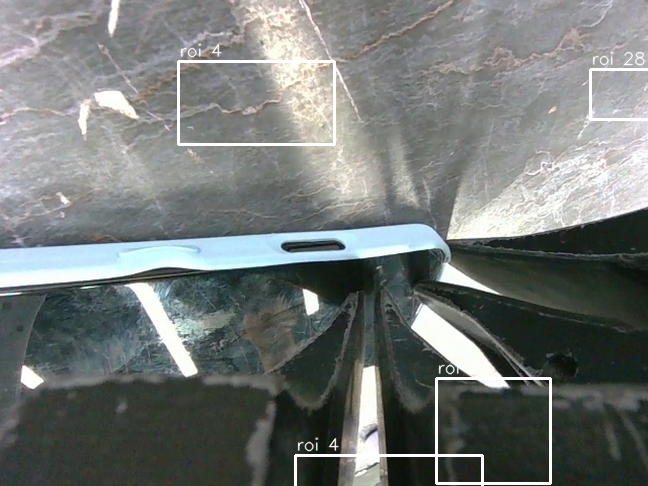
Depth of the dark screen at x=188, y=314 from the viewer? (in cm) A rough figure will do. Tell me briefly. It's 13 cm away.
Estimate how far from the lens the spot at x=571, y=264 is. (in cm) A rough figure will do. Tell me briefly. I'd say 10 cm.
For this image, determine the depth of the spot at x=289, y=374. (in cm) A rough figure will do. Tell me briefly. 8 cm.
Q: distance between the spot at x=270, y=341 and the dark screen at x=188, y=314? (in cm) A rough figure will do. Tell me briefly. Roughly 3 cm.
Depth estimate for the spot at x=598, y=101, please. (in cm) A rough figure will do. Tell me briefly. 14 cm, roughly.
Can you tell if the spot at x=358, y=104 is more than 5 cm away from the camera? yes
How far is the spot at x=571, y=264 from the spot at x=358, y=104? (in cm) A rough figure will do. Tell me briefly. Just about 7 cm.
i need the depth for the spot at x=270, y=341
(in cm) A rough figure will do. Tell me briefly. Roughly 15 cm.
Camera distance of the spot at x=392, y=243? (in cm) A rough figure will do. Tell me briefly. Roughly 14 cm from the viewpoint.
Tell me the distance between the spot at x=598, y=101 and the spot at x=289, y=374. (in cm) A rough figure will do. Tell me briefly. Estimated: 13 cm.
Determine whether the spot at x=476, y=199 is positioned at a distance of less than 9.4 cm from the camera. no
